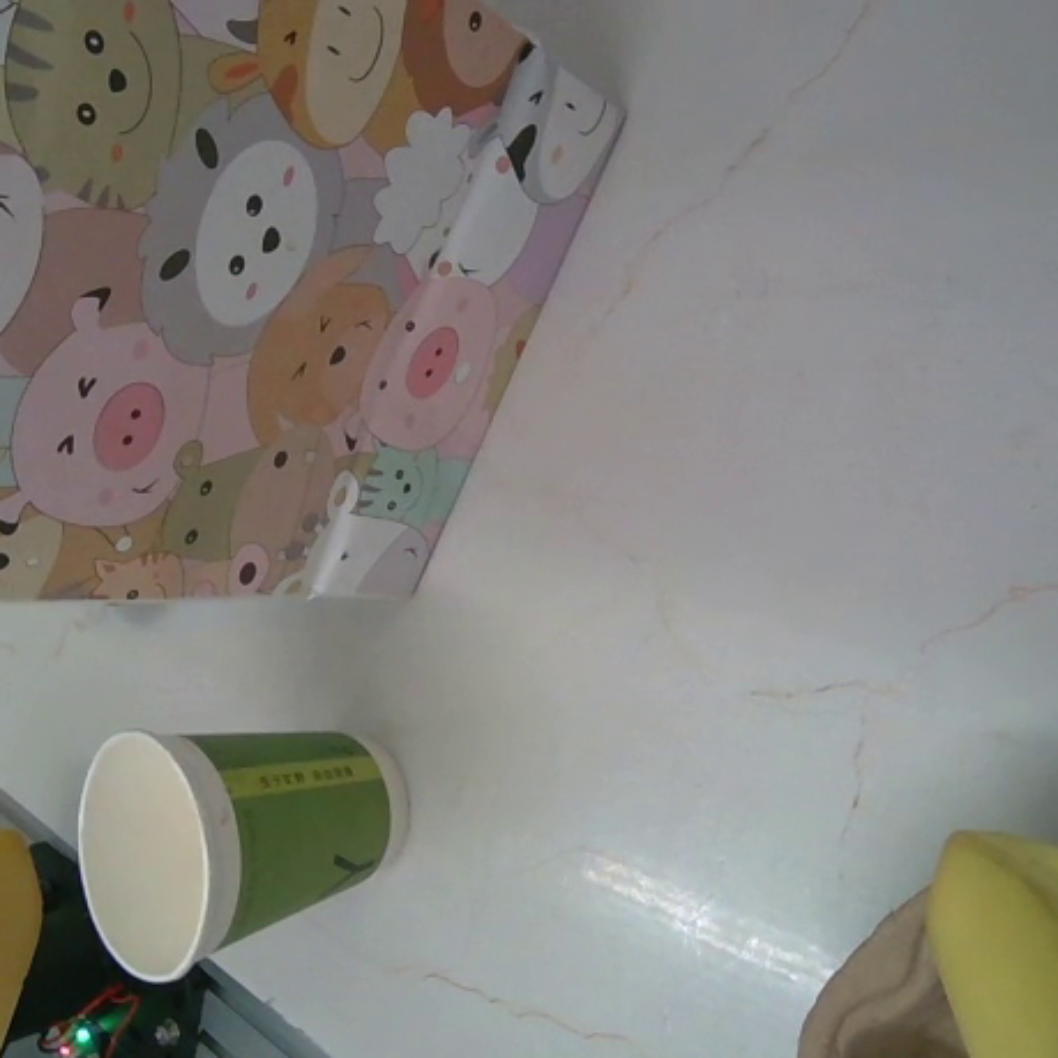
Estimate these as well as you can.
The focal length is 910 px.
Query: To push the lidless green cup toward the brown pulp cup carrier, should I put my hand on the right or left side of the lidless green cup, as seen from the camera?
Result: Left.
Query: To shift a zoomed-in viewing window from the lidless green cup over to the brown pulp cup carrier, would the window move left or right?
Result: Right.
Query: After turning the picture upside down, would the brown pulp cup carrier end up nearer the bottom edge than the lidless green cup?
Result: No.
Query: Sweeping a ruler's edge top-to-bottom across the picture, which object does it meet first, the brown pulp cup carrier or the lidless green cup?
Result: The lidless green cup.
